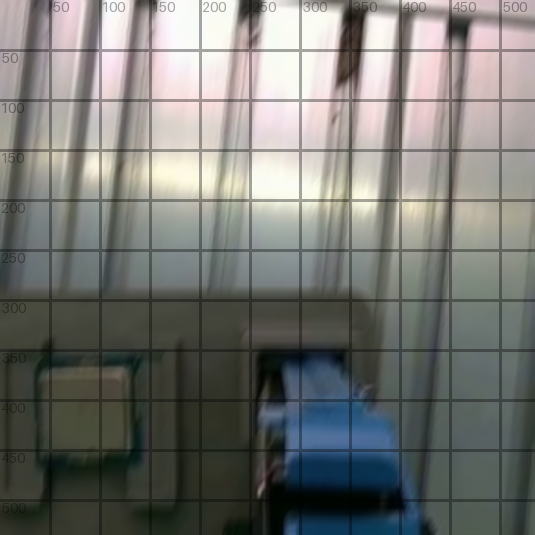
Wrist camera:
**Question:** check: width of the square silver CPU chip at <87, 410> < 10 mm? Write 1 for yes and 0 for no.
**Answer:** 0

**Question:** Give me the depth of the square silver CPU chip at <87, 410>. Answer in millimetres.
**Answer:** 257

